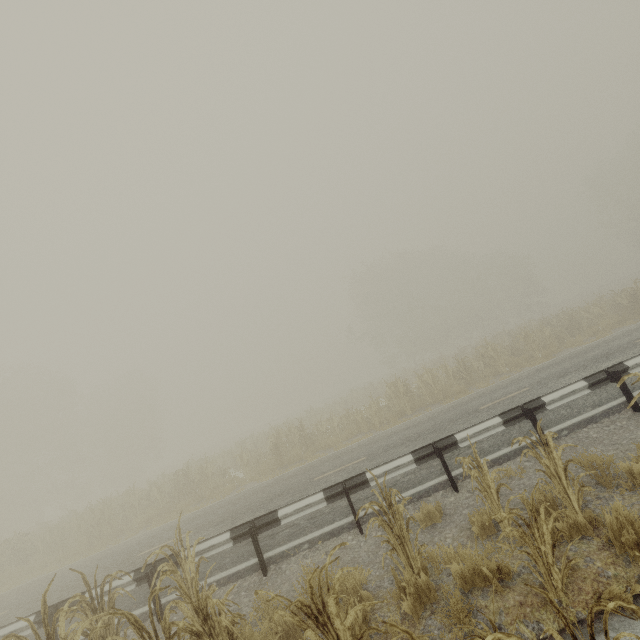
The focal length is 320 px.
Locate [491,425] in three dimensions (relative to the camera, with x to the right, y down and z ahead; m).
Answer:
(3.57, 2.19, 6.65)

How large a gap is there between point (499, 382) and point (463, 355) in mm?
13213

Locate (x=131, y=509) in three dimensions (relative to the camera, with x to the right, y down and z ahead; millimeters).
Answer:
(-10042, 10095, 17047)

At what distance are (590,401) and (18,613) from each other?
16.2 metres

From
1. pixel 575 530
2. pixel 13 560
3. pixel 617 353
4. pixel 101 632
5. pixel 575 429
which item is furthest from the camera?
pixel 13 560

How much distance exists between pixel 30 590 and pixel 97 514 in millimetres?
4514

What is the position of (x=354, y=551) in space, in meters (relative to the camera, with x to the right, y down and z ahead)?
(0.61, 4.10, 5.66)

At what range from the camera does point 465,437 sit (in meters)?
6.62

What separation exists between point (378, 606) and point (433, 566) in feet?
2.89

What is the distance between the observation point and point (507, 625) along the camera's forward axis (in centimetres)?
331

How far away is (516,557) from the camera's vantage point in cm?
401

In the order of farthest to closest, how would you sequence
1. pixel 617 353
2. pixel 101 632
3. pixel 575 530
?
pixel 617 353
pixel 101 632
pixel 575 530

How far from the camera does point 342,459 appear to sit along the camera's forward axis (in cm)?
1134

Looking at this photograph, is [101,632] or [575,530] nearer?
[575,530]

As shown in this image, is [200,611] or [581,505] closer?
[200,611]

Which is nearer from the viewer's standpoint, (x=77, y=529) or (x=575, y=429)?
(x=575, y=429)

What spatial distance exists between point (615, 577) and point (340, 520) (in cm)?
456
